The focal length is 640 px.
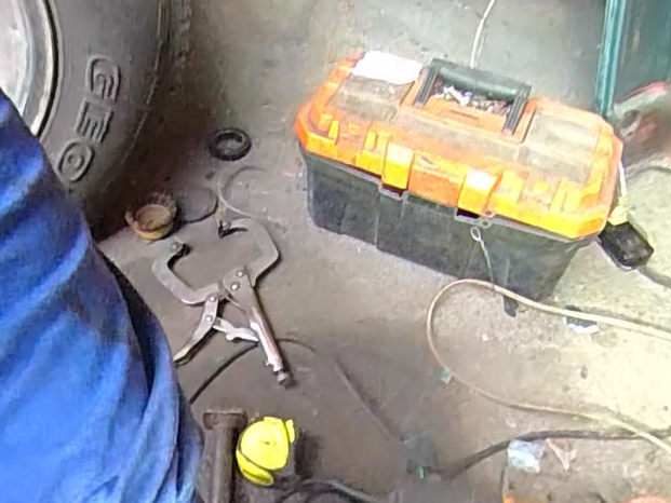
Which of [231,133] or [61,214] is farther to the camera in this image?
[231,133]

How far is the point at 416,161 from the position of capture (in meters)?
0.752

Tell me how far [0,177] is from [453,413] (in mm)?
631

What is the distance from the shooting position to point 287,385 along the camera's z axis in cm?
76.3

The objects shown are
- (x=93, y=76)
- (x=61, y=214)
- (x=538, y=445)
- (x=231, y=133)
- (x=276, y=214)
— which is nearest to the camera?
(x=61, y=214)

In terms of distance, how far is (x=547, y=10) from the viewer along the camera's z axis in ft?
4.669

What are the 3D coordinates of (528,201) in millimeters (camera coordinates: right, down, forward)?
(223, -58, 733)

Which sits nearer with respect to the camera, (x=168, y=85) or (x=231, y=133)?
(x=168, y=85)

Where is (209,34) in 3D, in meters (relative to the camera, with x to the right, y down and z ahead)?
(-0.242, -0.417, 1.219)

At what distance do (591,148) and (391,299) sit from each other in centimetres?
31.2

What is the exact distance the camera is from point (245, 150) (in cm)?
103.0

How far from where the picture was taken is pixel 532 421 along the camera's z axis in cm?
74.3

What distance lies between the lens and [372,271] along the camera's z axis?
89.4 centimetres

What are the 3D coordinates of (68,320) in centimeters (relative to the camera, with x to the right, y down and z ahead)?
(-8.8, 2.3, 20.9)

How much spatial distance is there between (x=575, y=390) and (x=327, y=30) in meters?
1.014

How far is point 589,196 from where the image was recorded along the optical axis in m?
0.720

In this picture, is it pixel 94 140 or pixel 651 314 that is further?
pixel 651 314

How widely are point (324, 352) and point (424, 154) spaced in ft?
0.897

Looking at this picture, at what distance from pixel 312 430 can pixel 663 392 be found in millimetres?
431

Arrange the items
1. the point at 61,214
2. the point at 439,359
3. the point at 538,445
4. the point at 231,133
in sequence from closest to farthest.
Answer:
the point at 61,214 < the point at 538,445 < the point at 439,359 < the point at 231,133

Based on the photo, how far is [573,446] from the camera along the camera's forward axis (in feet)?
2.387

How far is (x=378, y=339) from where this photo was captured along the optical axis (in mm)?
818

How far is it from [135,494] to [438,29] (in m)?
1.307
